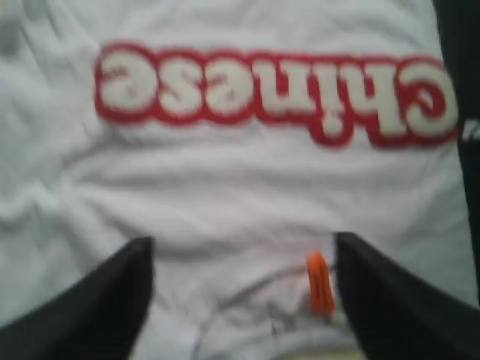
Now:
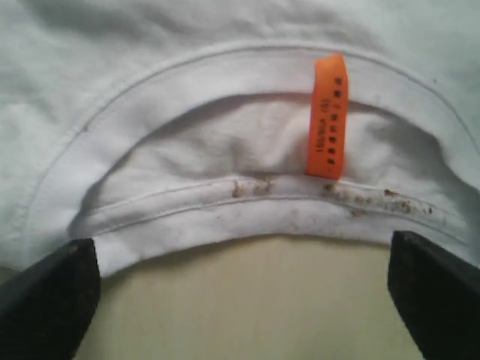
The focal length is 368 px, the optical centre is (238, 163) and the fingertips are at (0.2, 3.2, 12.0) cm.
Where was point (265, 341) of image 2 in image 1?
out of view
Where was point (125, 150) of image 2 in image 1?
[209, 319]
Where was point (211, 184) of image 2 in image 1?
[259, 330]
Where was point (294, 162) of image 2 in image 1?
[304, 307]
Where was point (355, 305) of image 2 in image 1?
out of view
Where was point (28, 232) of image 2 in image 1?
out of view
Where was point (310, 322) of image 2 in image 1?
out of view
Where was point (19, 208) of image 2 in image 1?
out of view
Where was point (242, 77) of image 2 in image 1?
[265, 266]
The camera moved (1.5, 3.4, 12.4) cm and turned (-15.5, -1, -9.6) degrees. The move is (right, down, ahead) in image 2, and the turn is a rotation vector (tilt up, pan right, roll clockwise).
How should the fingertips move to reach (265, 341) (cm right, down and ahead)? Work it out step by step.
Match in image 1: out of view, so can't triangulate
Depth: about 16.2 cm
Right of the camera = (x - centre x) * depth / focal length = (265 - 238) * 16.2 / 368 = 1.2 cm
Down from the camera = (y - centre y) * depth / focal length = (341 - 163) * 16.2 / 368 = 7.8 cm
From the fingertips = (right, down, depth) - fingertips = (1.2, 7.8, 16.2) - (0.2, 3.2, 12.0) = (1.0, 4.6, 4.2) cm
Between the fingers? no
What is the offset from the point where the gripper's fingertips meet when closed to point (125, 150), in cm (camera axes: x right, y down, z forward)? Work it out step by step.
Match in image 1: (209, 319)
Lens distortion: small
Without the rotation = (209, 319) rotated by (15.5, 1, 9.6) degrees = (201, 206)
Parallax in x = 201 - 125 = 76 px
Pixels from centre = 201 - 238 = -37 px
Depth = (focal length * move right - pixels from centre * move ahead) / parallax = (368 * 1.5 - (-37) * 12.4) / 76 = (552 - (-458.8)) / 76 = 1010.8 / 76 = 13.3 cm
Right of the camera = (x - centre x) * depth / focal length = (125 - 238) * 13.3 / 368 = -4.1 cm
Down from the camera = (y - centre y) * depth / focal length = (150 - 163) * 13.3 / 368 = -0.5 cm
From the fingertips = (right, down, depth) - fingertips = (-4.1, -0.5, 13.3) - (0.2, 3.2, 12.0) = (-4.3, -3.7, 1.3) cm
Between the fingers? no
